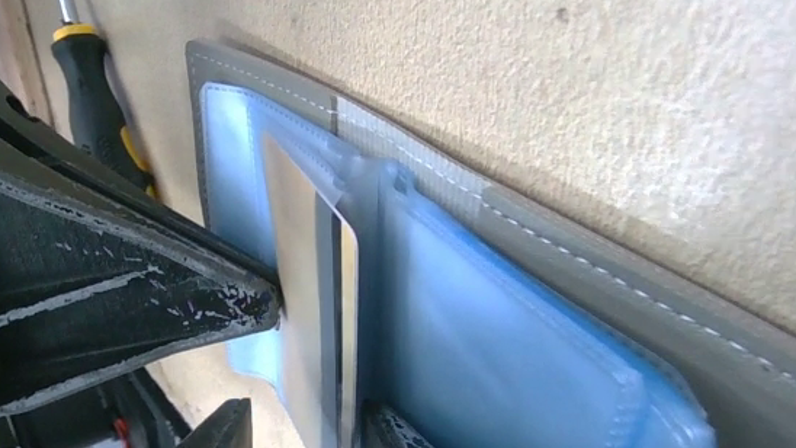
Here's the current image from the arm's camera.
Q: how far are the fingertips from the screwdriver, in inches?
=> around 7.3 inches
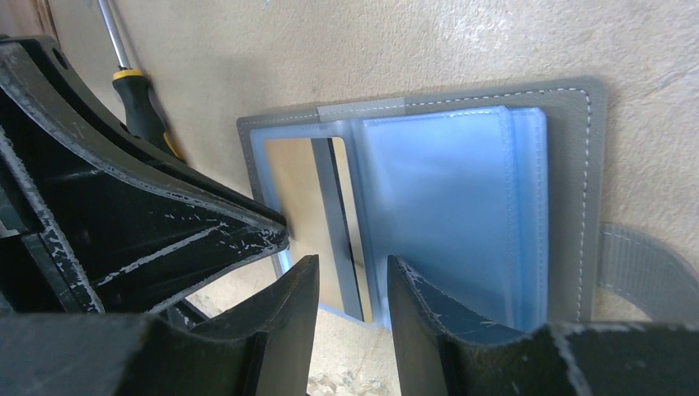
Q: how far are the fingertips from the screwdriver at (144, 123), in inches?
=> around 6.9 inches
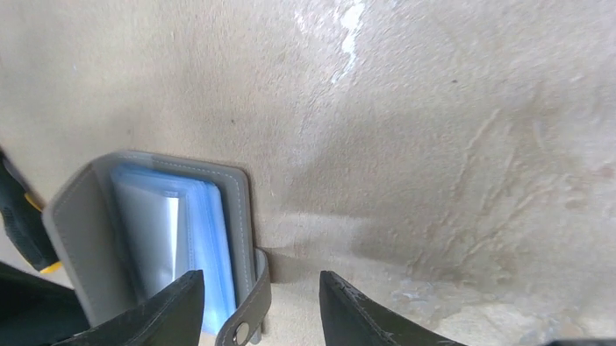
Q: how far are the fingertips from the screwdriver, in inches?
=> around 8.6 inches
